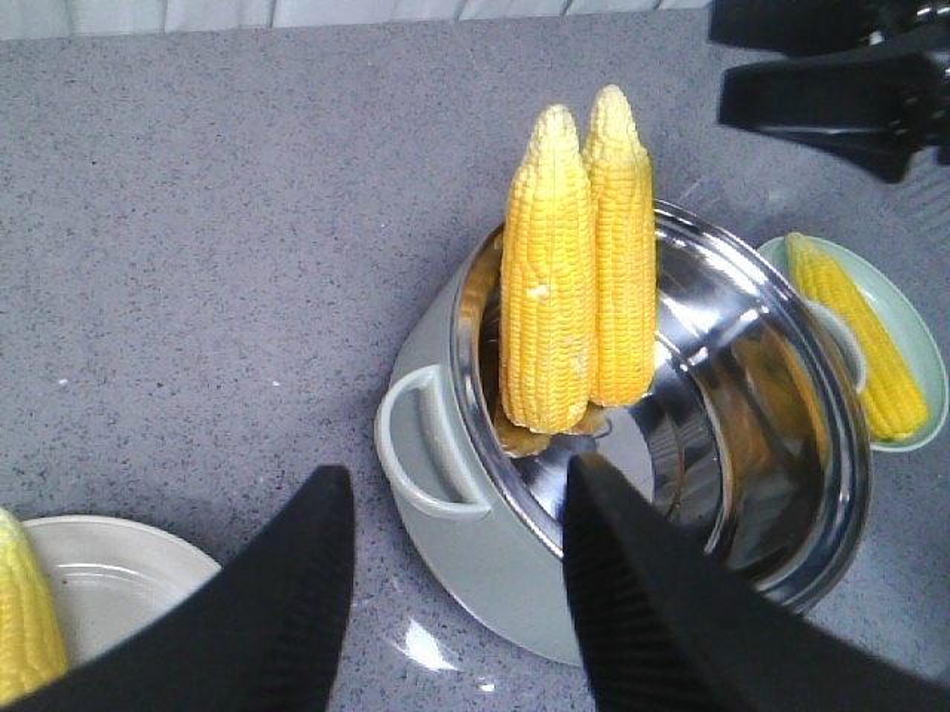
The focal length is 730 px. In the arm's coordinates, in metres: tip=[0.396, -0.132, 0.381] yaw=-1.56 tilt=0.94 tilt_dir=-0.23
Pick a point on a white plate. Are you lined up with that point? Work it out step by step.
White plate: pixel (116, 571)
Spot straight below the gripper: (251, 673)
Error right in the image ≈ -0.071 m
Error up in the image ≈ 0.041 m
Image right, in the arm's axes = (cos(yaw), sin(yaw)) = (cos(-1.56), sin(-1.56)) = (0.011, -1.000)
Image up, in the arm's axes = (-sin(yaw), cos(yaw)) = (1.000, 0.011)
Move = error right × image right + error up × image up = -0.071 × (0.011, -1.000) + 0.041 × (1.000, 0.011) = (0.040, 0.071) m
Target = tip + move = (0.396, -0.132) + (0.040, 0.071) = (0.436, -0.061) m
Distance to move = √(0.040² + 0.071²) = 0.081 m
Lined up (within 0.02 m)? 0.081 ≥ 0.02, so no
